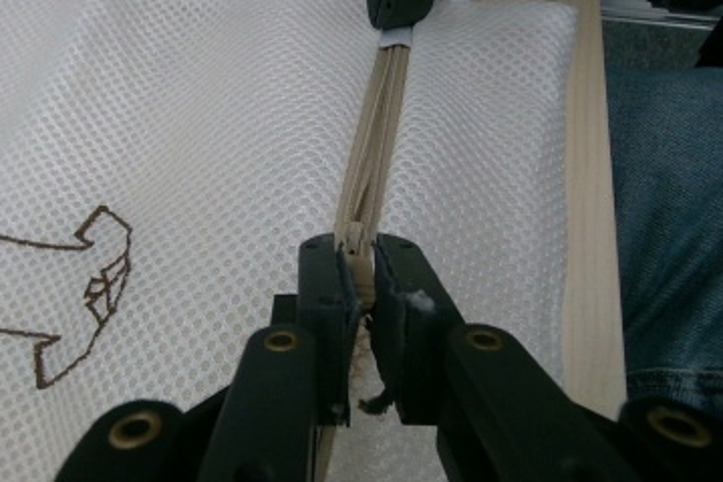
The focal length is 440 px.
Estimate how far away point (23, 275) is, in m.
0.15
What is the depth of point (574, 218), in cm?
15.4
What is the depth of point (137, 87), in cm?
18.2
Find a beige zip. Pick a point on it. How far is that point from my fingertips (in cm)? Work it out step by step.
Where the fingertips would meet: at (357, 269), depth ≈ 11.4 cm
Beige zip: at (359, 204), depth ≈ 13.9 cm
Ahead = object depth - fingertip depth = 13.9 - 11.4 = 2.5 cm
Right of the fingertips ≈ 0.3 cm
Down from the fingertips ≈ -1.9 cm
Distance = sqrt(ahead^2 + right^2 + down^2) = sqrt(2.5^2 + 0.3^2 + (-1.9)^2) = 3.2 cm
